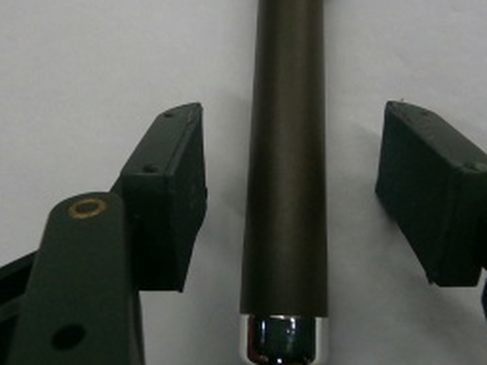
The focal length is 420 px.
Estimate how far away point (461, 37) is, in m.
0.12
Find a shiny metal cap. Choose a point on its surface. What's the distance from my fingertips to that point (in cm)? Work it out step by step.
Where the fingertips would meet: at (296, 168), depth ≈ 11.2 cm
Shiny metal cap: at (282, 345), depth ≈ 8.2 cm
Forward = object depth − fingertip depth = 8.2 − 11.2 = -3.0 cm
Right of the fingertips ≈ -0.5 cm
Down from the fingertips ≈ 3.3 cm
Total distance = √(forward² + right² + down²) = √((-3.0)² + (-0.5)² + 3.3²) = 4.5 cm
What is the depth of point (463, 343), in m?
0.09
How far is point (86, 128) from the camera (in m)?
0.12
